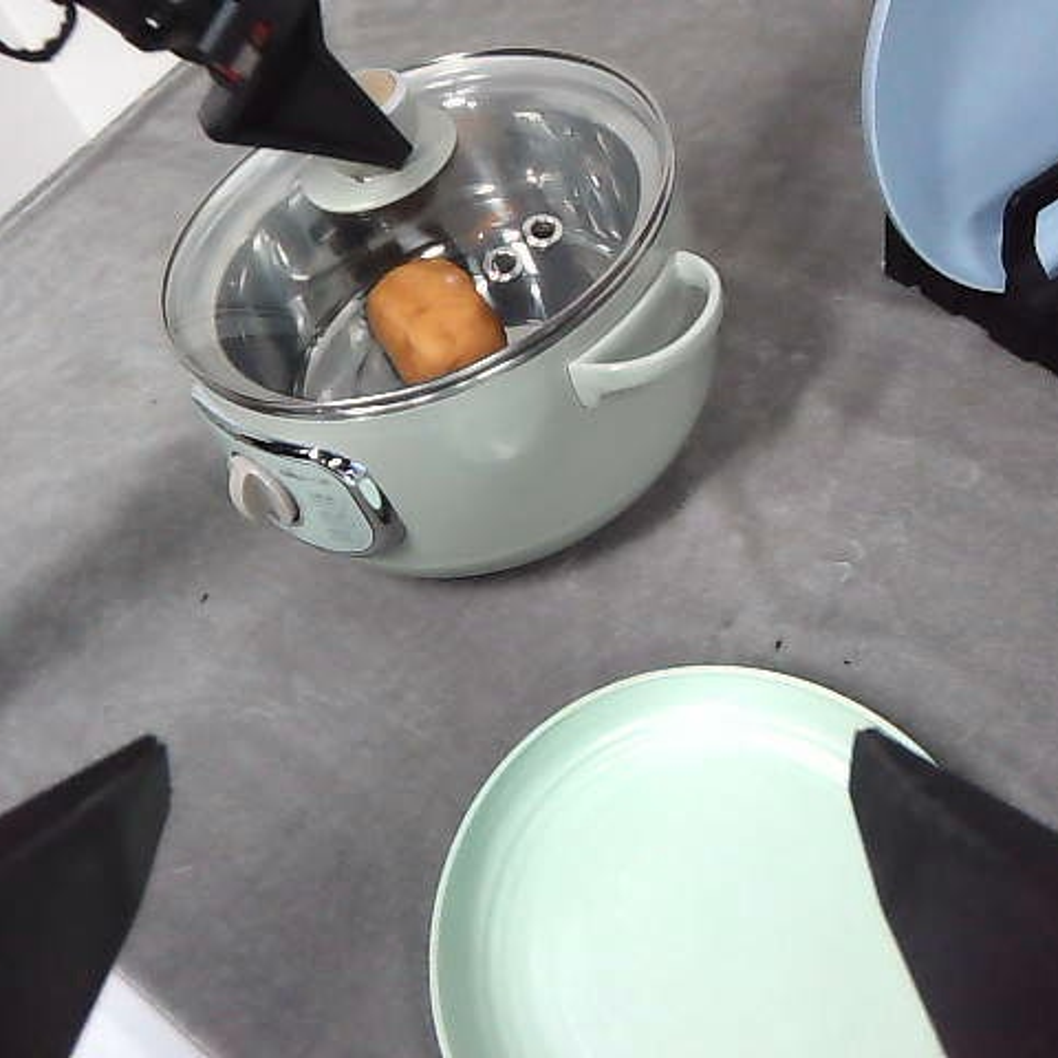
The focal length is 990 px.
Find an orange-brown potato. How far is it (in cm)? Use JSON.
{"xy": [430, 318], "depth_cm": 46.4}
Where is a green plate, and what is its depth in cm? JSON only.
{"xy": [655, 891], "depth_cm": 37.2}
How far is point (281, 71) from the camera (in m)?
0.374
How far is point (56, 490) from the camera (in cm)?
62.2
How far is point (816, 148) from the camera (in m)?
0.607
